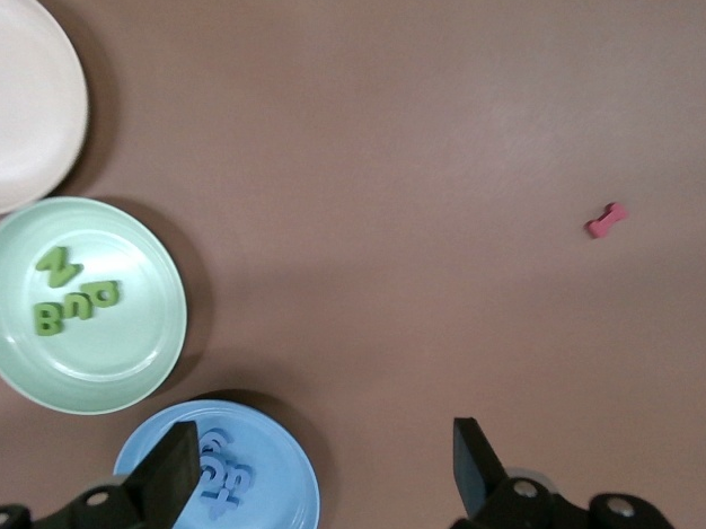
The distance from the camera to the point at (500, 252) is 0.38 m.
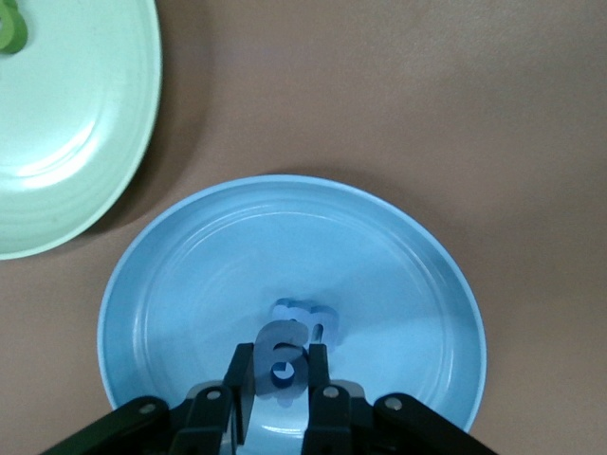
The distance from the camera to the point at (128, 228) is 0.20 m.
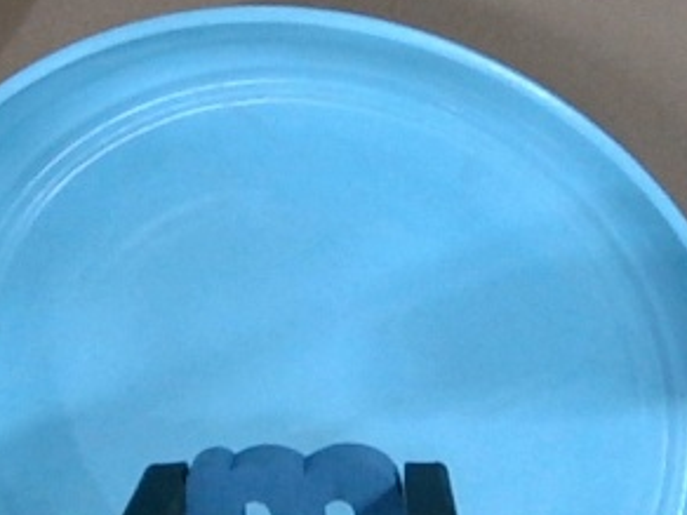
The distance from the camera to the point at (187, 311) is 0.21 m.
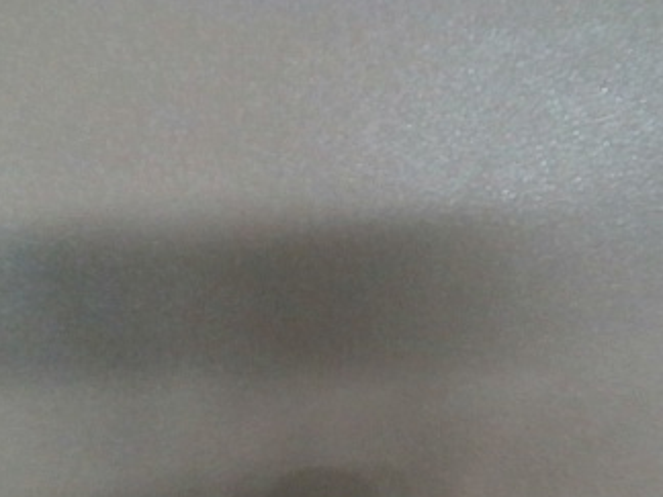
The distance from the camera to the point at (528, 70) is 0.14 m.
